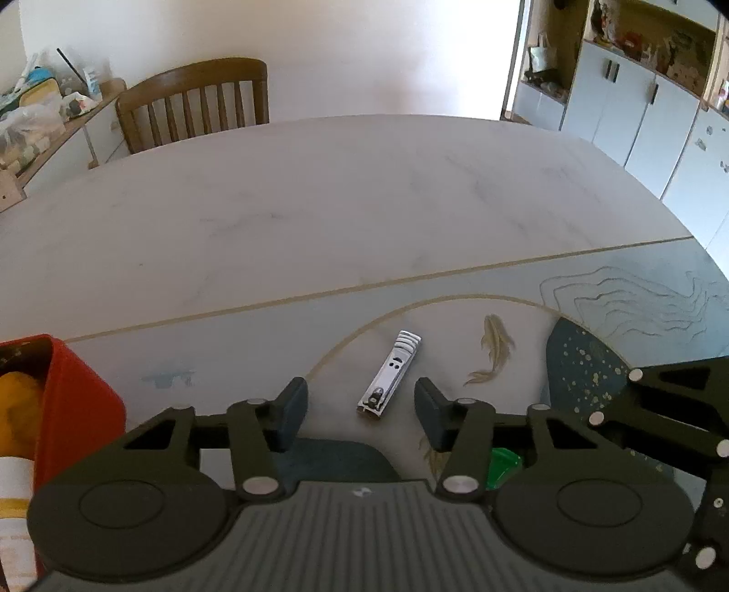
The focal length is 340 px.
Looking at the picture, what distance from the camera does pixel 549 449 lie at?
0.07 meters

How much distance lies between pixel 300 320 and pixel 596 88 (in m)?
2.52

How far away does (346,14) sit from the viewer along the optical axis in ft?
2.38

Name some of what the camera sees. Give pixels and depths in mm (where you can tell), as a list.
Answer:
- wooden chair (205, 77): 715 mm
- red box (69, 405)
- silver nail clipper (390, 375): 171 mm
- oval table (319, 205): 271 mm

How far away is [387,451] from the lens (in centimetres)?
15.1

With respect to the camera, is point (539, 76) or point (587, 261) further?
point (539, 76)

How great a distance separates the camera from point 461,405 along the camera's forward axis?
10.2 cm

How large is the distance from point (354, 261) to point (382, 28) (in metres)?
0.97

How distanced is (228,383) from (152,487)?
4.86 inches

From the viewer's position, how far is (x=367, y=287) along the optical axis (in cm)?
21.7

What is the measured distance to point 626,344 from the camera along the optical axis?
0.19 m

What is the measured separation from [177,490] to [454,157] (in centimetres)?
37.2

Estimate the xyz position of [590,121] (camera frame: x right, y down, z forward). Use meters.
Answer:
(1.570, -1.245, 1.692)

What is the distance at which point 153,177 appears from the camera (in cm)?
31.3

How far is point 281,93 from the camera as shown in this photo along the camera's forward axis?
0.88 metres

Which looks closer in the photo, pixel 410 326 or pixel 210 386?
pixel 210 386

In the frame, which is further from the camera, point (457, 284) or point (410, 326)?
point (457, 284)

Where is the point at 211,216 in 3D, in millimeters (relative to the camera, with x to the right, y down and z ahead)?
(-127, -73, 262)
